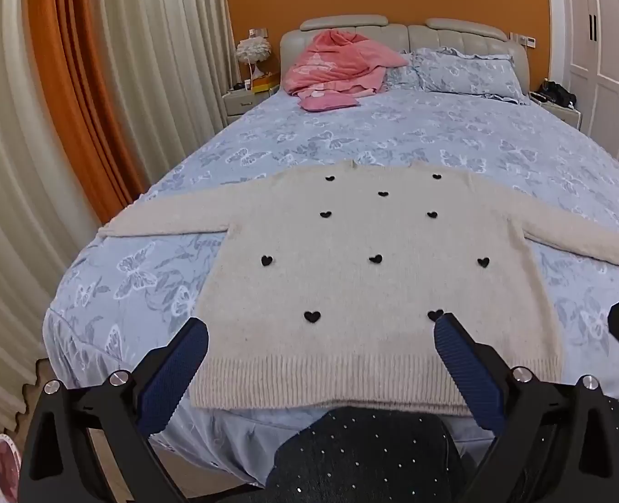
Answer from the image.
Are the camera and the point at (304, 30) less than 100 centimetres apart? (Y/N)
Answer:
N
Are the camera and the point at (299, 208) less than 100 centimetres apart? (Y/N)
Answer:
Y
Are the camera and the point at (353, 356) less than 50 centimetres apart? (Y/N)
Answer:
Y
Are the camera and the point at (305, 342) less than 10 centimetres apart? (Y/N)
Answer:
N
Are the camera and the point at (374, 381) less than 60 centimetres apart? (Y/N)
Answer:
Y
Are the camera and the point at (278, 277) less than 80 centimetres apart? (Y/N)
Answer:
Y
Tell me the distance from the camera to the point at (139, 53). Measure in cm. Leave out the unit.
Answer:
101.7
